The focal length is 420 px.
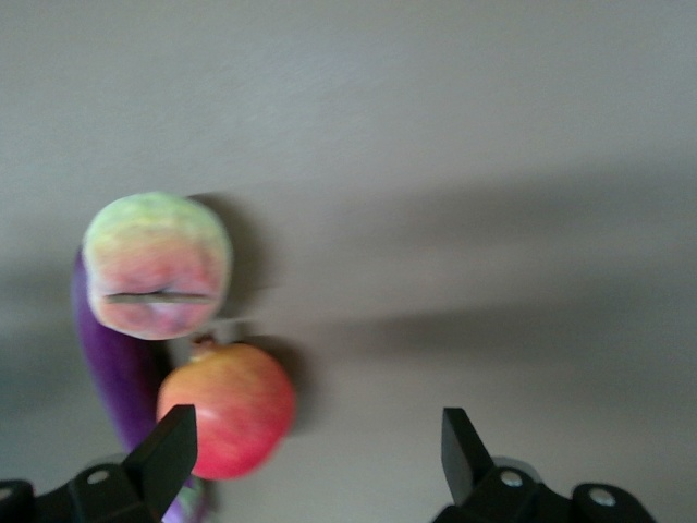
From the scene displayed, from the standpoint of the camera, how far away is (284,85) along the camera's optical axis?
0.242 m

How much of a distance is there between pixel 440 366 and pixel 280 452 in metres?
0.135

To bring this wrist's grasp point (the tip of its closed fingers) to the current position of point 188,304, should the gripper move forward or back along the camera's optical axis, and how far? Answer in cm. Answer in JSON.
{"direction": "forward", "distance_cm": 5.7}

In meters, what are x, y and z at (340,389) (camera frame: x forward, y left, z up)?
(0.285, 0.007, -0.085)

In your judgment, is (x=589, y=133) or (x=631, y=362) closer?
(x=589, y=133)

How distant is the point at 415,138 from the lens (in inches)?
9.33

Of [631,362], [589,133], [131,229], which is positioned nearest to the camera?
[131,229]

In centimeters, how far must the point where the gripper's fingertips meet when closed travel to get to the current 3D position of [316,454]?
15.8

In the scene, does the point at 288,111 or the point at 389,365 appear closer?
the point at 288,111

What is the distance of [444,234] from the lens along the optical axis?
0.248 meters

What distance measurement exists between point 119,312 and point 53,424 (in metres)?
0.202

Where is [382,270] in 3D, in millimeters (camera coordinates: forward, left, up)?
(259, -19, -5)

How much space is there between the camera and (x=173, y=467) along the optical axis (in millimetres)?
130

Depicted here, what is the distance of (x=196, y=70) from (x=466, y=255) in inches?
7.62

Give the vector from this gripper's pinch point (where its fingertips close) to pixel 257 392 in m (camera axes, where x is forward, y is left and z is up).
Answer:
(0.069, 0.041, -0.012)

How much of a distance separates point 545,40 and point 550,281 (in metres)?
0.130

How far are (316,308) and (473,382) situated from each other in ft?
0.363

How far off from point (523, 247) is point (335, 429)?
174 millimetres

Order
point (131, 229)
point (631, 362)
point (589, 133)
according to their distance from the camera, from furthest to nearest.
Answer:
1. point (631, 362)
2. point (589, 133)
3. point (131, 229)

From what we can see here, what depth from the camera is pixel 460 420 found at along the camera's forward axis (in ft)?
0.440

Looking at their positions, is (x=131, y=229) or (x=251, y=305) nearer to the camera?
(x=131, y=229)

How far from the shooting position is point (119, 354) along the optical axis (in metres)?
0.258

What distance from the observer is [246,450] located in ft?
0.745

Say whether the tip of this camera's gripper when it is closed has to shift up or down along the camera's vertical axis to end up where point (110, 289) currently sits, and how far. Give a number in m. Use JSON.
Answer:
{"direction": "up", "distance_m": 0.047}

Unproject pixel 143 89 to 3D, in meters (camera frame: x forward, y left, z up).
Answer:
(0.256, 0.127, 0.106)

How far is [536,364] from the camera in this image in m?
0.258

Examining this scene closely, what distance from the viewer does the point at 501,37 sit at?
8.57 inches
